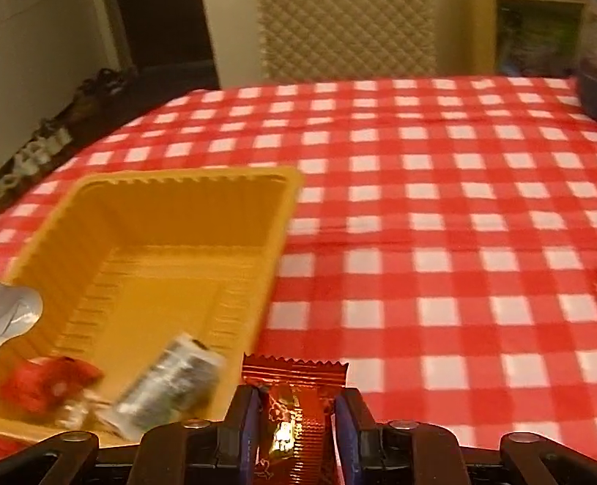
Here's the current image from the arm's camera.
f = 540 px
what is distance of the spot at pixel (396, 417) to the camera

32.5 centimeters

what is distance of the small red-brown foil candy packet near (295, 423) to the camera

12.6 centimeters

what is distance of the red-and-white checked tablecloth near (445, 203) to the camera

50.0 centimeters

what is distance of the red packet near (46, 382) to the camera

34.4 centimeters

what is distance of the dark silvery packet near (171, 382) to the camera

33.8 centimeters

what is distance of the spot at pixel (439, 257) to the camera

43.8 centimeters

